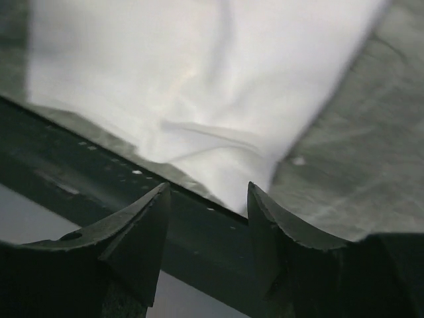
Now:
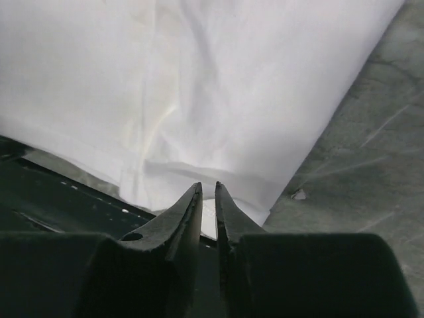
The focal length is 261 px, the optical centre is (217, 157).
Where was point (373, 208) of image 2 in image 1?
[363, 175]
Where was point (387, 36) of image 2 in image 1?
[384, 18]
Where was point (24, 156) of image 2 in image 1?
[47, 116]
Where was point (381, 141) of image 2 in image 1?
[374, 112]
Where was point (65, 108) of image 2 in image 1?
[92, 70]
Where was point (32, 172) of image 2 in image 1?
[53, 132]
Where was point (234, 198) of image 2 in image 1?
[239, 162]
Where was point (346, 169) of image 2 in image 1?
[342, 137]
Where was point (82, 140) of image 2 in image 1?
[105, 102]
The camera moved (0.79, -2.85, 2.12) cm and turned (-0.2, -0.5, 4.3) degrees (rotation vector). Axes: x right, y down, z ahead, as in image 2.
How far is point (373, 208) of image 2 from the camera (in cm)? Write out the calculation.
Match in image 1: (363, 175)
Lens distortion: small
With the camera's turn undone = (363, 175) rotated by (0.2, 0.5, -4.3) degrees = (367, 163)
Parallax in y = 163 − 208 = -45 px
Pixels from centre = 163 − 157 = 6 px
Depth = (focal length × move down − pixels from centre × move ahead) ÷ parallax = (261 × (-2.85) − 6 × 2.12) ÷ (-45) = (-743.85 − 12.72) ÷ (-45) = -756.57 ÷ (-45) = 16.8 cm
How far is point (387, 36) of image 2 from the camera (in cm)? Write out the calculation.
Match in image 1: (384, 18)
Lens distortion: small
With the camera's turn undone = (384, 18) rotated by (0.2, 0.5, -4.3) degrees = (377, 4)
Parallax in y = 4 − 36 = -32 px
Pixels from centre = 4 − 157 = -153 px
Depth = (focal length × move down − pixels from centre × move ahead) ÷ parallax = (261 × (-2.85) − (-153) × 2.12) ÷ (-32) = (-743.85 − (-324.36)) ÷ (-32) = -419.49 ÷ (-32) = 13.1 cm
